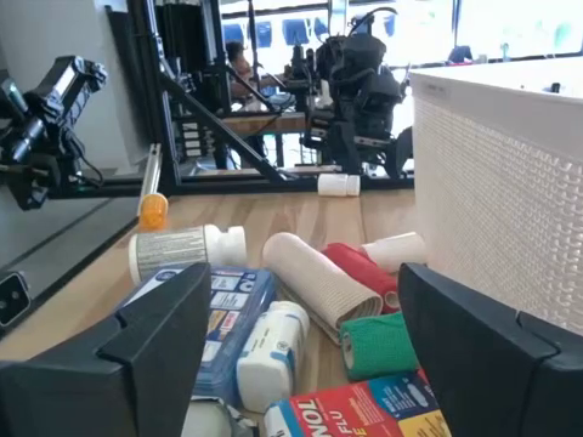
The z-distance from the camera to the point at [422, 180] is 0.41m.
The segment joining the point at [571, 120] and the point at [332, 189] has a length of 0.54m.
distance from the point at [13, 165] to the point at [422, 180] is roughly 0.63m
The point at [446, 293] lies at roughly 0.09m from the camera.
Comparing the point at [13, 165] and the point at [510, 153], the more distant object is the point at [13, 165].
